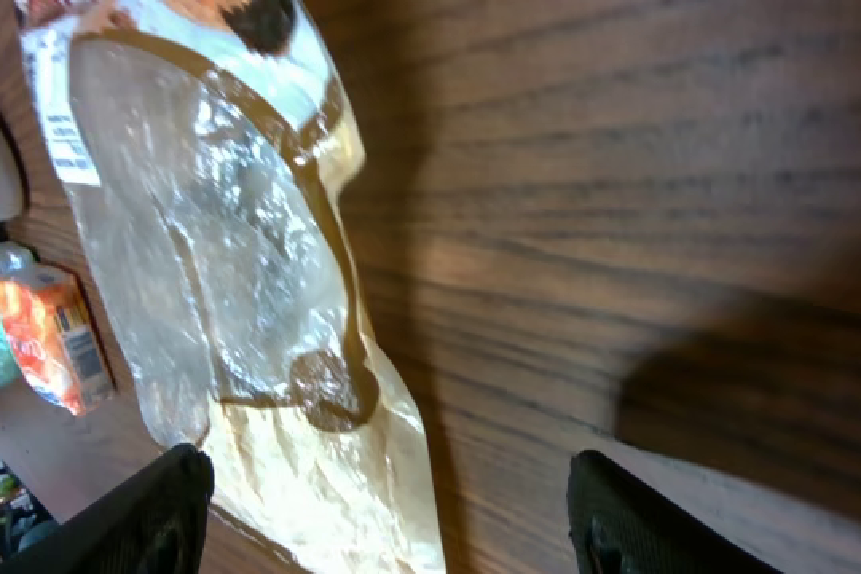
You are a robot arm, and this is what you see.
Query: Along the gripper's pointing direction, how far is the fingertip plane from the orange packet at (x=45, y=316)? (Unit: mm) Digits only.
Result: 153
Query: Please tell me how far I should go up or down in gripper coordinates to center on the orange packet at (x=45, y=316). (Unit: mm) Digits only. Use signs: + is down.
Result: 50
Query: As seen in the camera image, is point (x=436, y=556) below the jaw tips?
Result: yes
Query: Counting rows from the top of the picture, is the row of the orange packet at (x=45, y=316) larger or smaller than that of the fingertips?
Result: smaller
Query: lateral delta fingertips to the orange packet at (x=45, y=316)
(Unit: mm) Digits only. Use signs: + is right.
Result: -178
